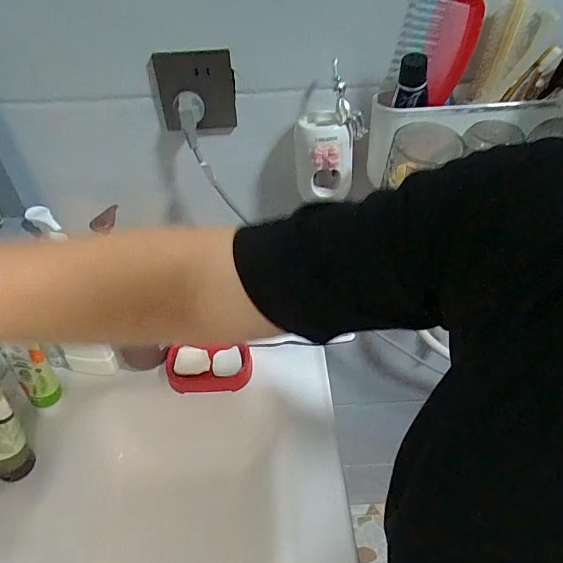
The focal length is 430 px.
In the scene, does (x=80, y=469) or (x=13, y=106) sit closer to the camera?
(x=13, y=106)

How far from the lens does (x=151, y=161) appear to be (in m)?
0.56

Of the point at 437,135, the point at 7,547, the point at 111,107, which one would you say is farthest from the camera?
the point at 7,547

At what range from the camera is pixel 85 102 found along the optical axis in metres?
0.50

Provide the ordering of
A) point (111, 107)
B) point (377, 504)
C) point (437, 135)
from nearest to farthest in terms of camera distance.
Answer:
point (437, 135) → point (111, 107) → point (377, 504)

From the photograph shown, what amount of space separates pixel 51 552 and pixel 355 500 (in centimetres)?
101.4

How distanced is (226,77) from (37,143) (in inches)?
10.04

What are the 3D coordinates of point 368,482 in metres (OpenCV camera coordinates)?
(0.270, 0.623, 1.321)

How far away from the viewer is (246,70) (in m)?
0.49

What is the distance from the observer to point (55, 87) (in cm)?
48.1

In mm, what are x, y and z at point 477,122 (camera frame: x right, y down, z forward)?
(211, -171, 458)

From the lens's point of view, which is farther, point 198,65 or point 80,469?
point 80,469

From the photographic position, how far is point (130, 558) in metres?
0.63

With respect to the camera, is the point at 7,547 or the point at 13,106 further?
the point at 7,547

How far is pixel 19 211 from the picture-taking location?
22.51 inches

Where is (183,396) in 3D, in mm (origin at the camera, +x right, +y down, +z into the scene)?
(-159, 187, 692)

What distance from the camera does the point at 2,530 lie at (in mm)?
585

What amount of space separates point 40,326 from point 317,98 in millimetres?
399

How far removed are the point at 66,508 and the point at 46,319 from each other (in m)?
0.51

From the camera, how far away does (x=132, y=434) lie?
0.68 metres

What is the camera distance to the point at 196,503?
0.67 m

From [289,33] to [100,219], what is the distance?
0.32m

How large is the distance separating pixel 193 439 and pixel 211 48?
0.56 meters
